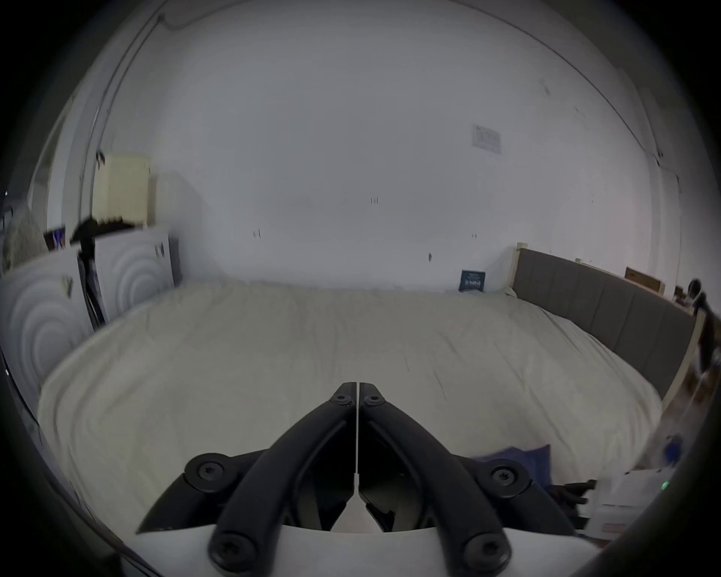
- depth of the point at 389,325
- 0.695 m
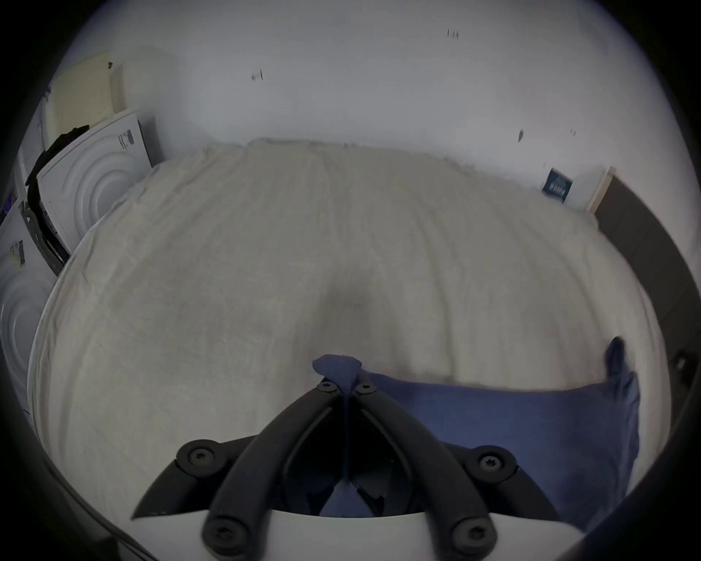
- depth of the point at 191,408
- 0.115 m
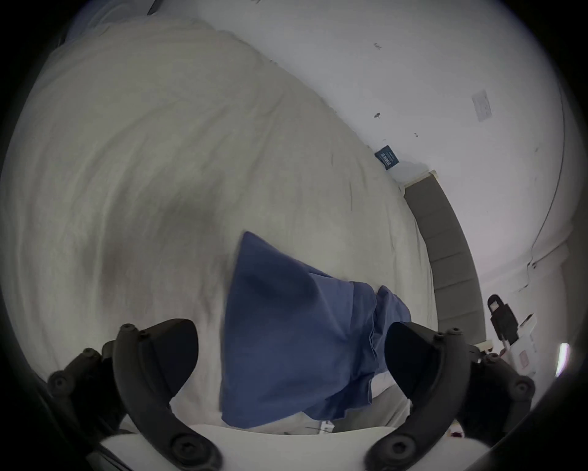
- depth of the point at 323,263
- 0.239 m
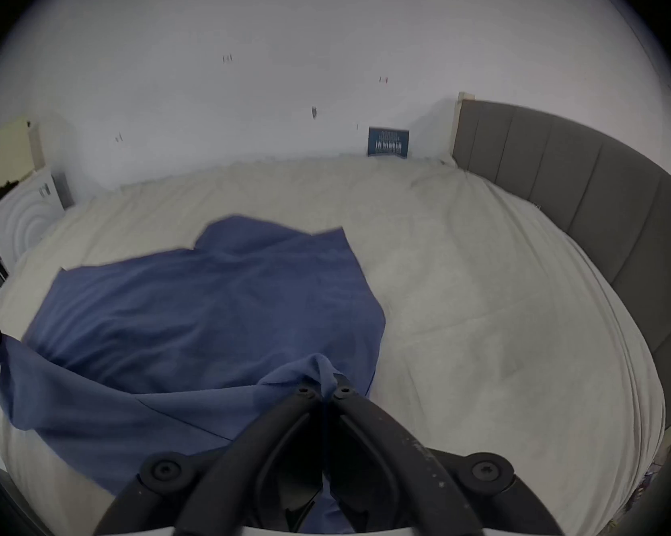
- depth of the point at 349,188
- 0.496 m
